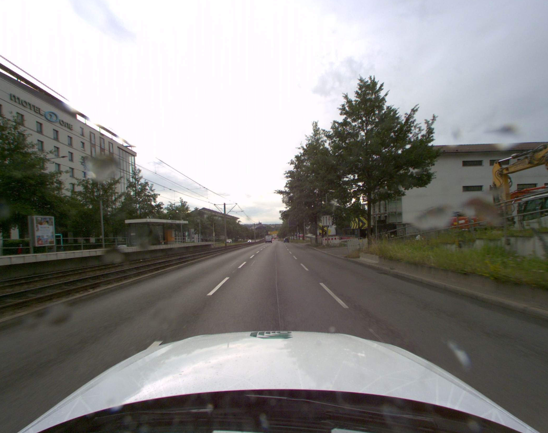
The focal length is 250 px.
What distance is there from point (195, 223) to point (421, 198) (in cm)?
6145

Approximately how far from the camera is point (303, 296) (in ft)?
20.8

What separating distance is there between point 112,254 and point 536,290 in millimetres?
23065

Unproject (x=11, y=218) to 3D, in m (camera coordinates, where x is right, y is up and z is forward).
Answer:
(-23.33, -0.24, 21.97)

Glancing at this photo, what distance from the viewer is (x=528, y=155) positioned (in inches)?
602

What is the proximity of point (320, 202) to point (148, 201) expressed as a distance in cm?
3208

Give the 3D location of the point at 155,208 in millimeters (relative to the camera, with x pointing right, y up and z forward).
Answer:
(-22674, 1442, 48167)

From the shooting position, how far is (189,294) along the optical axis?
6565mm

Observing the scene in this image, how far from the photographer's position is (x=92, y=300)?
595cm

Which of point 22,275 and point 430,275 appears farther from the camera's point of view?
point 22,275

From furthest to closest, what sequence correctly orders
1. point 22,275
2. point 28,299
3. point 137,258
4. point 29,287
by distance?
point 137,258, point 22,275, point 29,287, point 28,299

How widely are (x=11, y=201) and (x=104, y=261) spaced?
13.5m

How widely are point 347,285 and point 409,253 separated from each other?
156 inches

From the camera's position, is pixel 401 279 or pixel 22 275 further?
pixel 22 275

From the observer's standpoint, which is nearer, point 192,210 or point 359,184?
point 359,184

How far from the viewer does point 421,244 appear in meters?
12.1

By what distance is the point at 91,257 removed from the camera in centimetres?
1737

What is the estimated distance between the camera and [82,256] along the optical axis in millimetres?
15659

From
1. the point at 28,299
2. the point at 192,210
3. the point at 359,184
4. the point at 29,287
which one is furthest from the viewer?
the point at 192,210

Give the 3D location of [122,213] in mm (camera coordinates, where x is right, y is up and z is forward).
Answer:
(-23238, 412, 38424)

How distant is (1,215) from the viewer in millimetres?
22386

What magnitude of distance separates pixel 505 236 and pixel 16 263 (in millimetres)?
19882

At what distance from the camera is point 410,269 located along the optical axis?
9.88 metres
